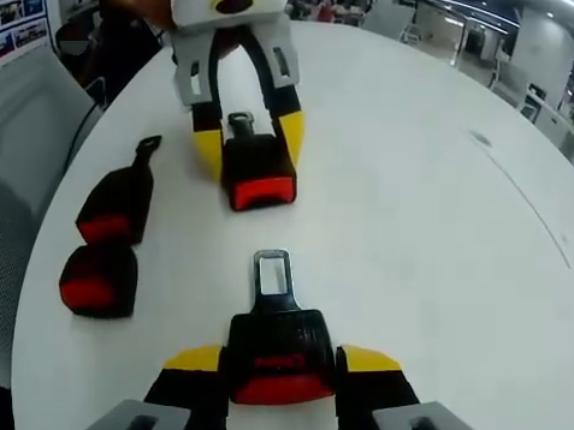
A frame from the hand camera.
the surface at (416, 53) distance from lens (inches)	31
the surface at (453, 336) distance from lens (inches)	5
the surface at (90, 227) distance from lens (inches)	5
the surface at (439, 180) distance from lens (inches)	10
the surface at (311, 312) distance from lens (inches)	5
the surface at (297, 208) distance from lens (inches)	8
